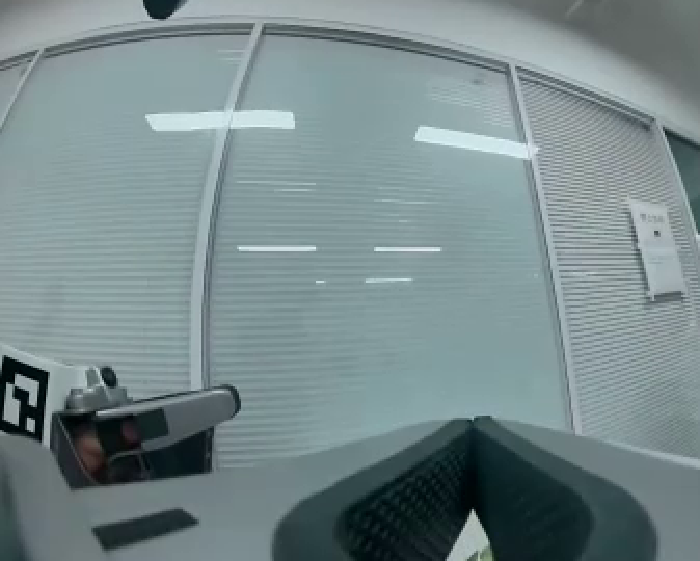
> How far from the camera would you say the surface at column 653, row 389 is?
1) 543 mm 2) 830 mm 3) 355 mm
2) 830 mm
> The surface at column 435, row 192 is how far from the surface at column 667, row 370?
1) 733 mm 2) 1257 mm
2) 1257 mm
> which is nearer, the surface at column 626, row 15 or the surface at column 435, row 192
1) the surface at column 626, row 15 2) the surface at column 435, row 192
2) the surface at column 435, row 192
